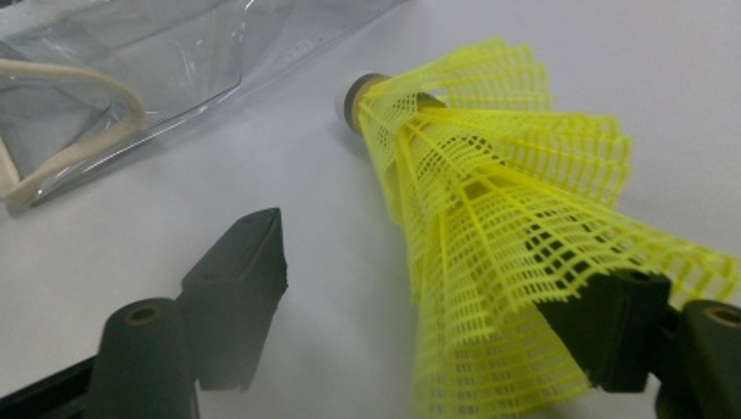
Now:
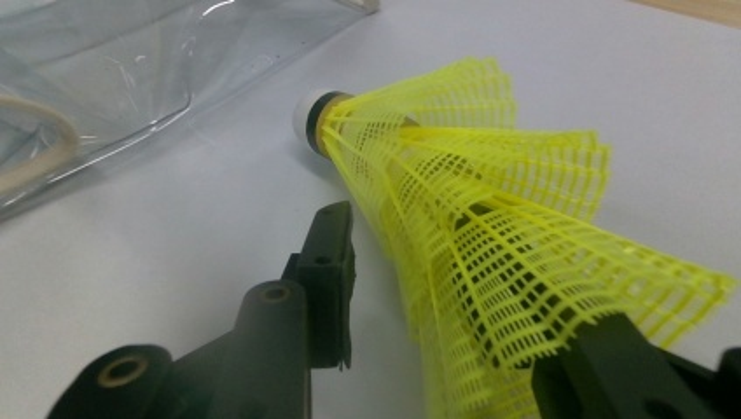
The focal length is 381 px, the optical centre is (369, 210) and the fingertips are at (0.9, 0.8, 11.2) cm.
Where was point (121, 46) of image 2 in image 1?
[183, 31]
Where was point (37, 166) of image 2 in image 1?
[109, 138]
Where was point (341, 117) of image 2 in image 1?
[376, 94]
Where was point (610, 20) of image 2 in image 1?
out of view
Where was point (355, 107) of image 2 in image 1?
[387, 86]
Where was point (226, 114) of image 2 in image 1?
[272, 93]
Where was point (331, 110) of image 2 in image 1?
[368, 89]
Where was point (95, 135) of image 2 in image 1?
[157, 111]
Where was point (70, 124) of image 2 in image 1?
[139, 100]
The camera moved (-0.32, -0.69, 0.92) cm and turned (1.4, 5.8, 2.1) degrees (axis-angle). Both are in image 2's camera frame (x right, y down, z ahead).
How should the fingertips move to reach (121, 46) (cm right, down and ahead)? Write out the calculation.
Same point in image 1: (183, 31)
Lens distortion: small
Without the rotation = (183, 31) rotated by (-1.4, -5.8, -2.1) degrees = (128, 40)
Shift in x = 128 − 121 = 7 px, too small to triangulate
Estimated depth ≈ 22.7 cm
Right of the camera ≈ -15.0 cm
Down from the camera ≈ -9.9 cm
From the fingertips = (right, down, depth) − fingertips = (-15.0, -9.9, 22.7) − (0.9, 0.8, 11.2) = (-15.9, -10.7, 11.5) cm
Would the fingertips close on that exact spot? no
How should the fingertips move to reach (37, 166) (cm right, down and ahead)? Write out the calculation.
Same point in image 1: (109, 138)
Lens distortion: small
Without the rotation = (109, 138) rotated by (-1.4, -5.8, -2.1) degrees = (47, 153)
Shift in y = 153 − 166 = -13 px
Pixels from centre = 153 − 210 = -57 px
Depth = (focal length × move down − pixels from centre × move ahead) / shift = (381 × (-0.69) − (-57) × 0.92) / (-13) = (-262.89 − (-52.44)) / (-13) = -210.45 / (-13) = 16.2 cm
Right of the camera ≈ -14.3 cm
Down from the camera ≈ -1.9 cm
From the fingertips = (right, down, depth) − fingertips = (-14.3, -1.9, 16.2) − (0.9, 0.8, 11.2) = (-15.2, -2.7, 5.0) cm
Would the fingertips close on that exact spot? no
